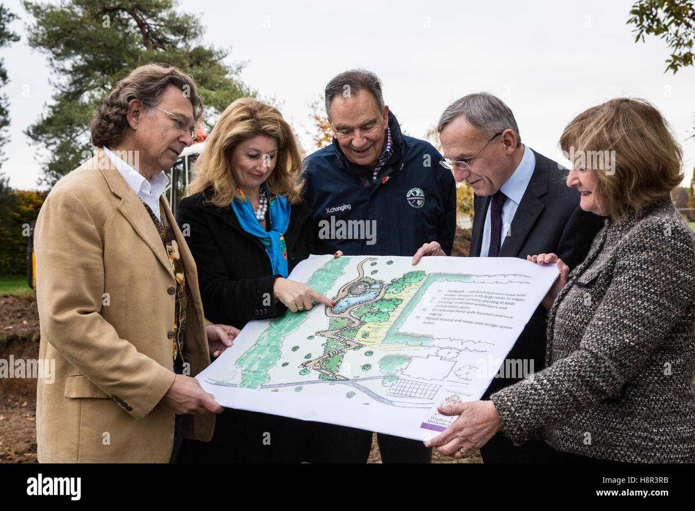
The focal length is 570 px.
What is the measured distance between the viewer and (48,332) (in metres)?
2.23

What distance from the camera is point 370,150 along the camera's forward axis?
11.5 feet

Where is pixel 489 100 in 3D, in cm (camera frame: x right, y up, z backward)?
(77, 84, -309)

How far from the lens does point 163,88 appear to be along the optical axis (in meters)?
2.65

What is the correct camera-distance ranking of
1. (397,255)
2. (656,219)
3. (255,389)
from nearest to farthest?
(656,219) → (255,389) → (397,255)

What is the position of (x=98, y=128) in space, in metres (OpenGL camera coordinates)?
(-1.13, 0.58, -2.59)

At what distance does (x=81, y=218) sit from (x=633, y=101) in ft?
7.14

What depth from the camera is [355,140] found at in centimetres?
346

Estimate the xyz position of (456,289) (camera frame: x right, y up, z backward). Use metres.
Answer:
(0.51, -0.16, -2.66)

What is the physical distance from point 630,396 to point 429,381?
72 centimetres

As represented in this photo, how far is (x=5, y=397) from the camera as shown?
9180 mm

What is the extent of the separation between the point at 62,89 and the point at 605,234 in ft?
67.3

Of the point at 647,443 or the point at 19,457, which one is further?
the point at 19,457

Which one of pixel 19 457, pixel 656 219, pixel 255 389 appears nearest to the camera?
pixel 656 219

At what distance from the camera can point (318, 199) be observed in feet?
11.7

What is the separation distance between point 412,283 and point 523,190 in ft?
2.59

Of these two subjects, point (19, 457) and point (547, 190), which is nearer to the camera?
point (547, 190)

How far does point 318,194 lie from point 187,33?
17.9m

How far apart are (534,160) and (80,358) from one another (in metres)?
2.41

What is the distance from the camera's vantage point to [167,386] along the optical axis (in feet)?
7.86

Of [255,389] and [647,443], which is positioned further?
[255,389]

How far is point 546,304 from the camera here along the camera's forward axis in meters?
2.65

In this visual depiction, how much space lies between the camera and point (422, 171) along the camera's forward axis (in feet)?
12.0
